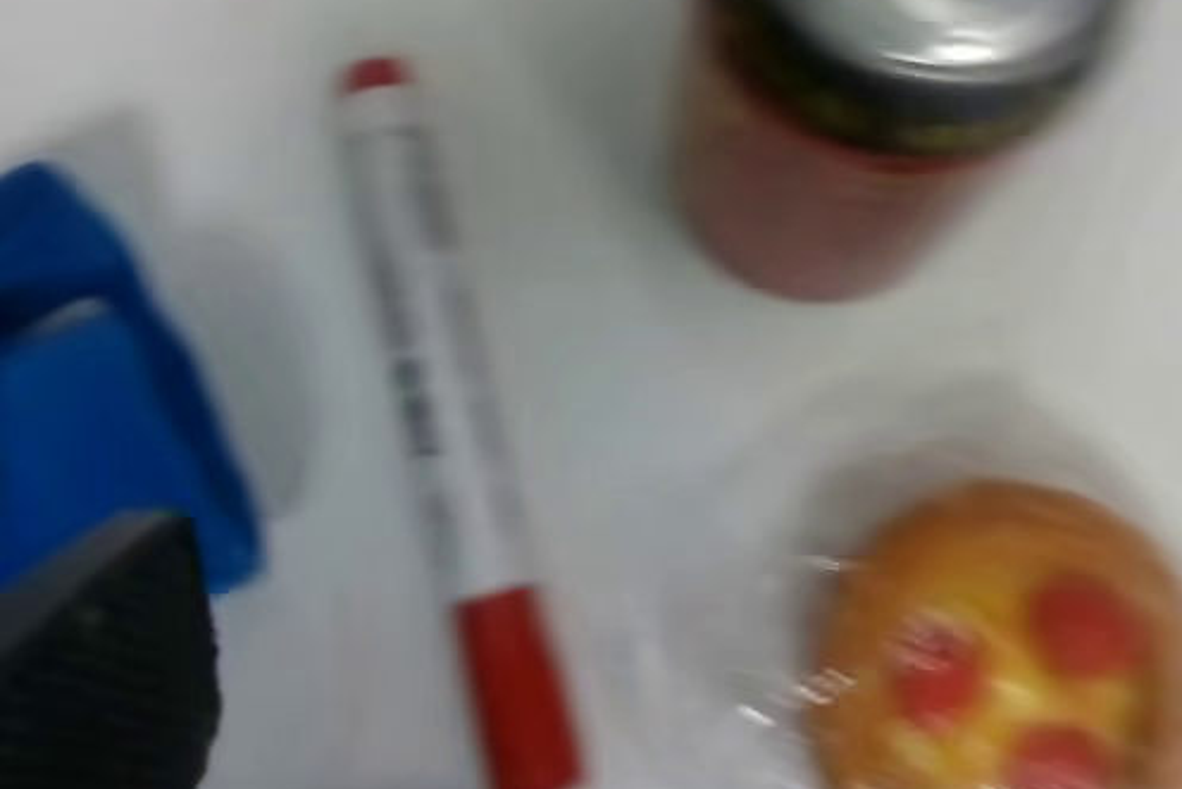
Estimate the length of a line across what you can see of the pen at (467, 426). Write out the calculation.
Real size ~ 1.8 cm
Opposite edges: (404, 442), (502, 418)
Apparent size = sqrt((502 - 404)**2 + (442 - 418)**2) = 101 px
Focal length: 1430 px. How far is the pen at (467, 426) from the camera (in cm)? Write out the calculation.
Depth = focal length * real size / apparent size = 1430 * 1.8 / 101 = 25.5 cm
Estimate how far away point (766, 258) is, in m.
0.260
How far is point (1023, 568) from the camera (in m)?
0.247
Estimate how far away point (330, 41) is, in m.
0.285
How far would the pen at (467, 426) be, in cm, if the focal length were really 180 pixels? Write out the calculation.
Depth = focal length * real size / apparent size = 180 * 1.8 / 101 = 3.2 cm
